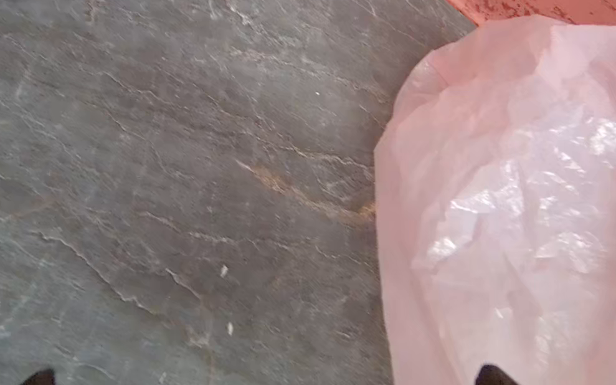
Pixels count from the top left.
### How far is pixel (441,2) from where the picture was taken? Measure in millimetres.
446 millimetres

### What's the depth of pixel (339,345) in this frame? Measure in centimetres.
26.3 centimetres

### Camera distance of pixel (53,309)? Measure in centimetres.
19.7 centimetres

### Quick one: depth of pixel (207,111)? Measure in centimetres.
27.2 centimetres

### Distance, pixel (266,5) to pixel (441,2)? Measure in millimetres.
213 millimetres

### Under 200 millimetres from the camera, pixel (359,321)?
no

